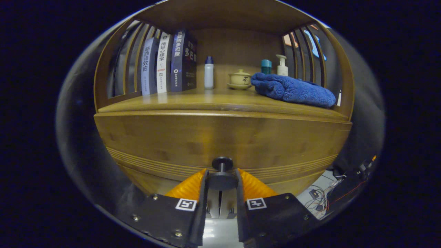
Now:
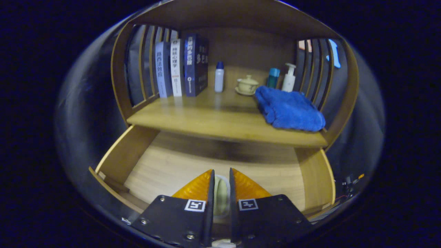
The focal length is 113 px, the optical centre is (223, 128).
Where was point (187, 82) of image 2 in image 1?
[173, 75]
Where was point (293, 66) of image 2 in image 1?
[284, 57]
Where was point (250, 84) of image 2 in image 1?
[243, 75]
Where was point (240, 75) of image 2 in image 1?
[231, 72]
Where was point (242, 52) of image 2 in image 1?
[230, 50]
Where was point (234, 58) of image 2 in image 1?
[223, 56]
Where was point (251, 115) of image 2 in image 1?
[253, 95]
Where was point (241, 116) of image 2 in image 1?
[241, 95]
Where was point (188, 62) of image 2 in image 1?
[176, 54]
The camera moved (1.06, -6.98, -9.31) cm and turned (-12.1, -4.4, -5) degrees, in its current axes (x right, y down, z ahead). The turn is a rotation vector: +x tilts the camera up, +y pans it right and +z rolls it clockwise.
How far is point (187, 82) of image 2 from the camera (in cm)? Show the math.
In image 1: (173, 75)
Lens distortion: too large to triangulate
Estimated depth ~ 32.7 cm
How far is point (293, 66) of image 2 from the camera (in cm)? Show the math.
In image 1: (284, 57)
Lens distortion: too large to triangulate
Estimated depth ~ 29.9 cm
